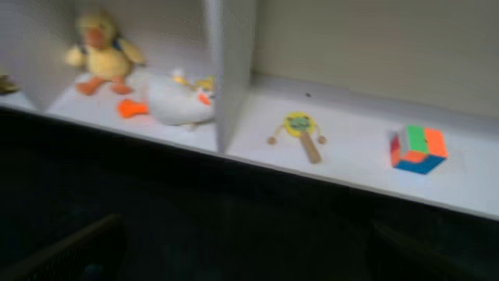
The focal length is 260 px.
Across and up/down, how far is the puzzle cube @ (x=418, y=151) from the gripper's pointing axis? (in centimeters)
23.0 to the right, 10.2 down
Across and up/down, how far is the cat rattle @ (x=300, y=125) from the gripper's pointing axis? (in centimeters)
8.2 to the right, 10.4 down
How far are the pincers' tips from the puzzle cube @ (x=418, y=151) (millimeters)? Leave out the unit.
344
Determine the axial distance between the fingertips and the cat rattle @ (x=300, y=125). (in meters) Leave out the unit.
0.322
